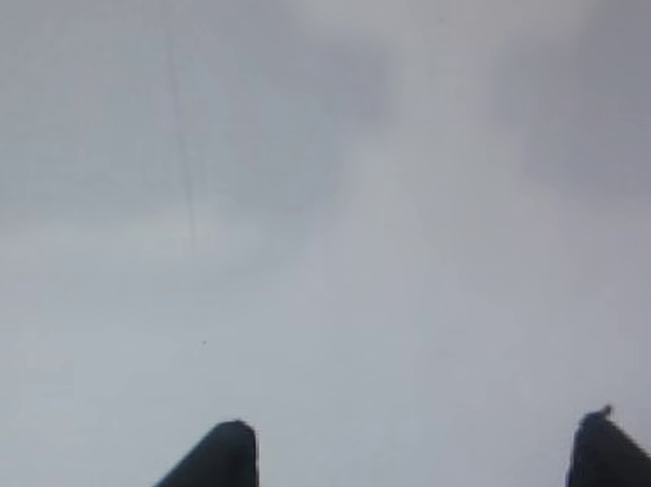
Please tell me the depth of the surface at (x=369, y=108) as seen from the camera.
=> 8.8 inches
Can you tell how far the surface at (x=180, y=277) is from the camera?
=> 9.1 inches
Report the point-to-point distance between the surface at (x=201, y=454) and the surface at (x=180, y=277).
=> 5.1 inches
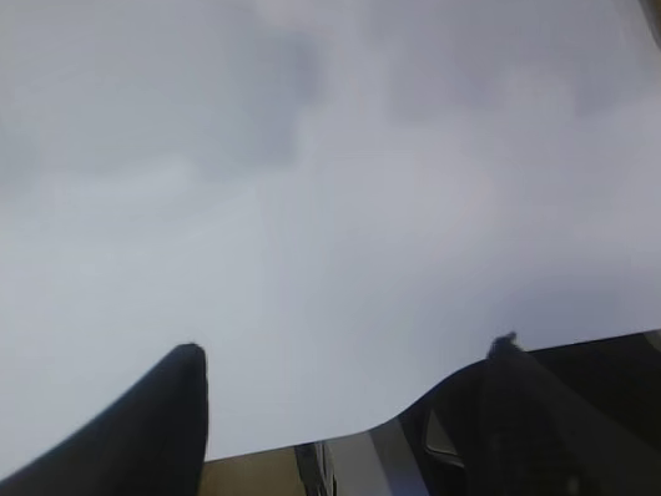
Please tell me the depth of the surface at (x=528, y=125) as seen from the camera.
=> 8.8 inches
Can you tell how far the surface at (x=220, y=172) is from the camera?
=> 8.5 inches
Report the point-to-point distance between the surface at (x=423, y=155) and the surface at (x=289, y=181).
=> 2.0 inches
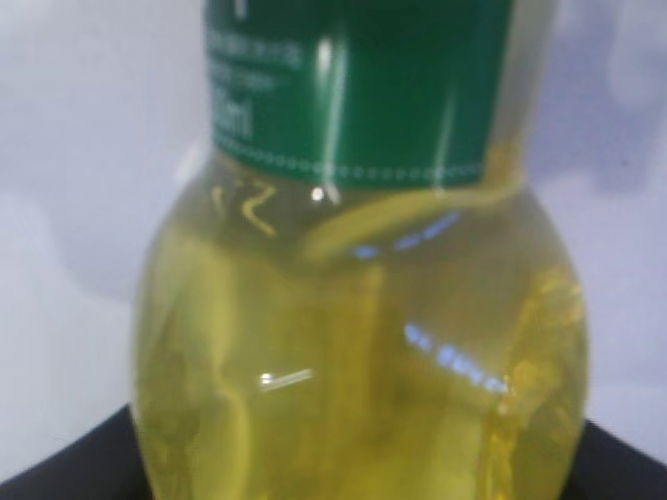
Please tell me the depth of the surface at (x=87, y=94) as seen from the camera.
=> 3.8 inches
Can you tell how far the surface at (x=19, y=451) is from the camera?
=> 5.7 inches
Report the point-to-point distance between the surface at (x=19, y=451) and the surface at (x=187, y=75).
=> 4.7 inches
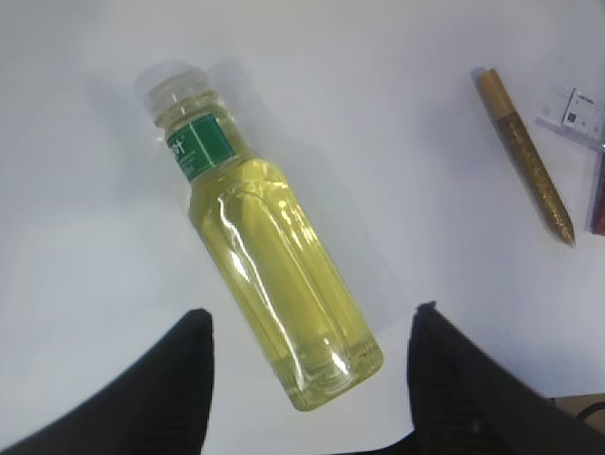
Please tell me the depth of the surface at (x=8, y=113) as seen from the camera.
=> 12.7 inches
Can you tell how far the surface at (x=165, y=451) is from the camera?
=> 3.4 inches
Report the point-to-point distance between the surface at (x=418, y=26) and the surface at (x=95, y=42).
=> 8.4 inches
